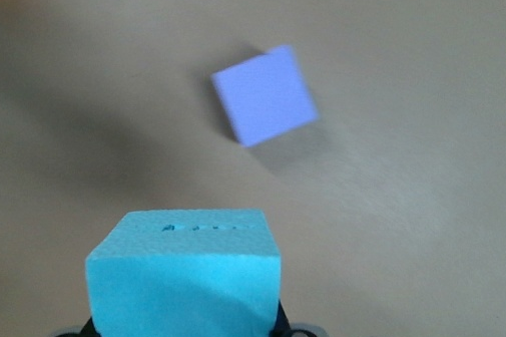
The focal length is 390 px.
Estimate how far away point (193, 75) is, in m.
0.347
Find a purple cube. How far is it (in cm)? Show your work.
Pixel: (263, 96)
Edges: (224, 113), (303, 80)
Apparent size = sqrt((303 - 224)^2 + (113 - 80)^2) = 86 px
True size: about 6.3 cm
Distance from the camera = focal length * true size / apparent size = 390 * 6.3 / 86 = 28.6 cm
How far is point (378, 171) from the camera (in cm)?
34.6
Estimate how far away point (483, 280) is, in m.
0.348
